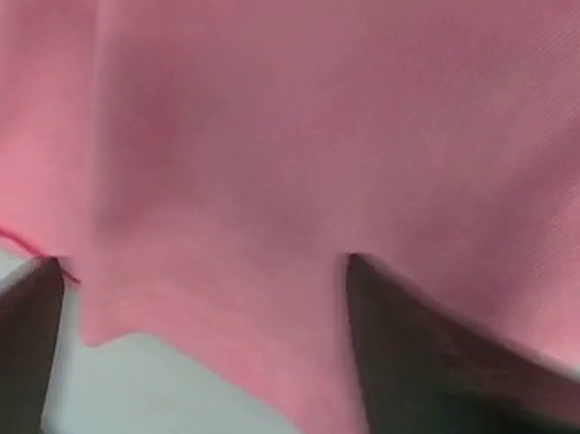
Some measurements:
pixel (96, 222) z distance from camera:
20cm
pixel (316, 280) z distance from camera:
13cm
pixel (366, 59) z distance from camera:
14cm
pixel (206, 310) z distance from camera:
21cm
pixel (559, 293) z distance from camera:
15cm
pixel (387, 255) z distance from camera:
17cm
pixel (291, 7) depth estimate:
14cm
